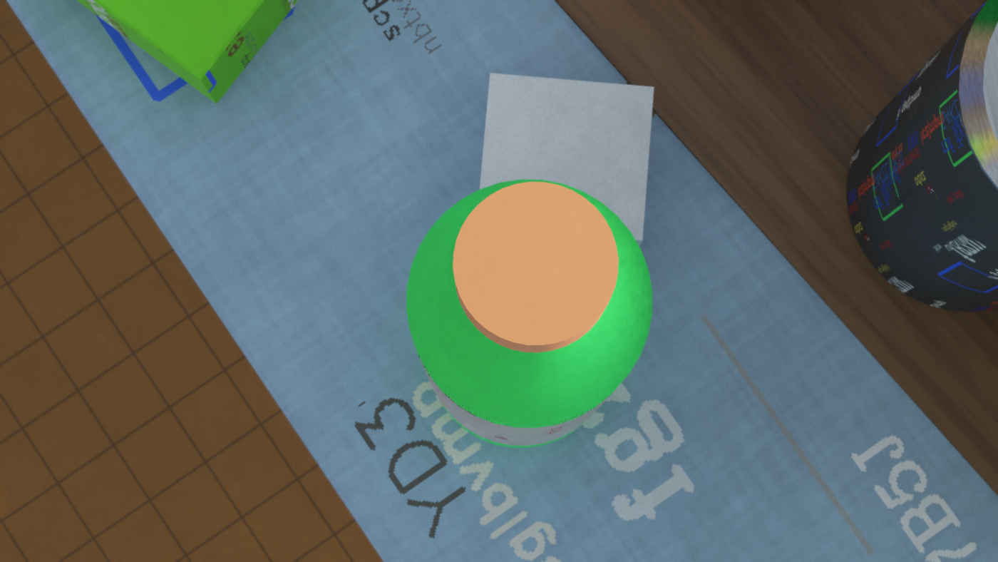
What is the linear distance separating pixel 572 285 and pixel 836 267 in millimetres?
187

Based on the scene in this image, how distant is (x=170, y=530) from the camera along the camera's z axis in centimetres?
124.9

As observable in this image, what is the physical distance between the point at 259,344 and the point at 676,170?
0.13m

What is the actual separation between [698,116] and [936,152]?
4.27 inches

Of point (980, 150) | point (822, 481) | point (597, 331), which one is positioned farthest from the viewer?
point (822, 481)

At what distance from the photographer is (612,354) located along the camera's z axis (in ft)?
1.10

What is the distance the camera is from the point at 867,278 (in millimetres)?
467

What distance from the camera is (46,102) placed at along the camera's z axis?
129.6 cm

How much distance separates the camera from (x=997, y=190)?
352mm

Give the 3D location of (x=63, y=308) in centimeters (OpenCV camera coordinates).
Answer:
(-33.4, 2.1, 127.3)

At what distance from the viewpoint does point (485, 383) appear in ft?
1.10

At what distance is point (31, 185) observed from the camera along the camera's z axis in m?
1.29

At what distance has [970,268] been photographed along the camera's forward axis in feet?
1.33

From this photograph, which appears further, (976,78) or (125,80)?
(125,80)

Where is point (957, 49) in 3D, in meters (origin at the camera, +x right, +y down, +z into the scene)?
(0.100, -0.050, 0.362)

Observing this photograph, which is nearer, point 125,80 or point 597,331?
point 597,331

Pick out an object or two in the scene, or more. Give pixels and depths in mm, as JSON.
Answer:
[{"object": "block", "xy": [572, 139], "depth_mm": 450}]

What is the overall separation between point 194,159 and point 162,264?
0.82m
